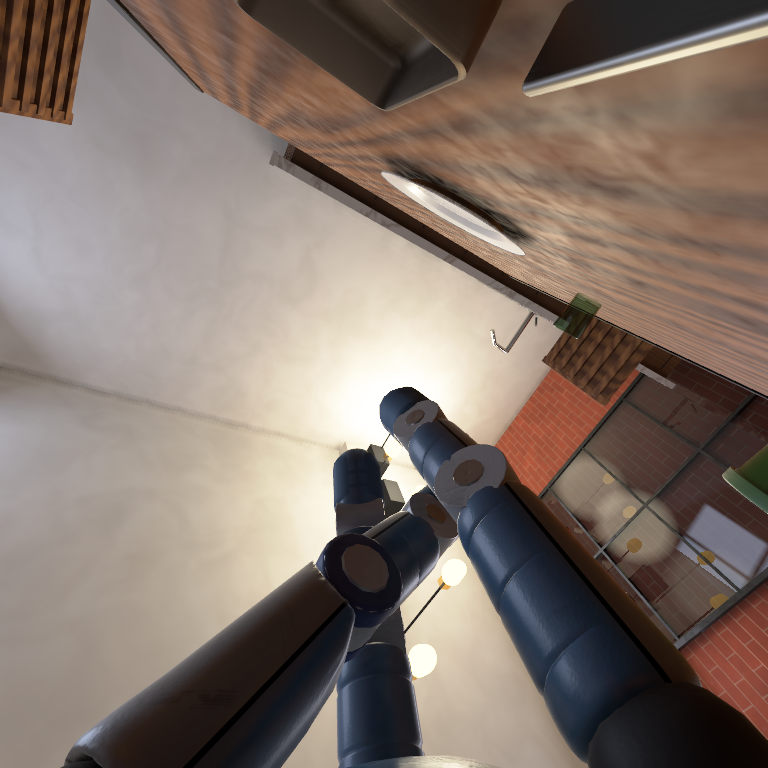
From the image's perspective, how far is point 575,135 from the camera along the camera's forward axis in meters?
0.197

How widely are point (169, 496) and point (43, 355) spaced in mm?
1602

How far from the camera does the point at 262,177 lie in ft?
9.285

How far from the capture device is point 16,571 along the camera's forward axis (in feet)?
6.340

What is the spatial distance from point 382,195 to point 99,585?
7.973 feet

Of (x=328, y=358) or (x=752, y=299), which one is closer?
(x=752, y=299)

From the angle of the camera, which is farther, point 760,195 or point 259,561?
point 259,561

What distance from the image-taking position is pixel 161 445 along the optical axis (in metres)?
3.100

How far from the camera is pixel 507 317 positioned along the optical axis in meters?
3.982

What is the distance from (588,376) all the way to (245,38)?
147.0cm

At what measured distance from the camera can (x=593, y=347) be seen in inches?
58.48

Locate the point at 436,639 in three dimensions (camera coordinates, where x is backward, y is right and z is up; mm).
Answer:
(-2783, 384, -1868)

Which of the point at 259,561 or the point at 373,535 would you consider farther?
the point at 259,561

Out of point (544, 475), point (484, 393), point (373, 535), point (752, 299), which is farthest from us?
point (484, 393)

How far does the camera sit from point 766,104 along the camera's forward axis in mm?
116

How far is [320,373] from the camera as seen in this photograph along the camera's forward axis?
3748mm

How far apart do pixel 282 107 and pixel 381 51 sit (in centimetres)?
52.3

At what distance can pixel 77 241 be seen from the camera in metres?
2.735

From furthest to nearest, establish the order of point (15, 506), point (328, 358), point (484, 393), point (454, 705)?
1. point (484, 393)
2. point (328, 358)
3. point (454, 705)
4. point (15, 506)

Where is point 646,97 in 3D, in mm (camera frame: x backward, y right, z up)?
(-141, 97, 106)

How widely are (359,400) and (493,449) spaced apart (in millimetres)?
3948

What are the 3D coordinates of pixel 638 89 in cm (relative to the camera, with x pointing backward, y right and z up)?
(-14.0, 9.3, 10.8)

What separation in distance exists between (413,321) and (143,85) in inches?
101.75
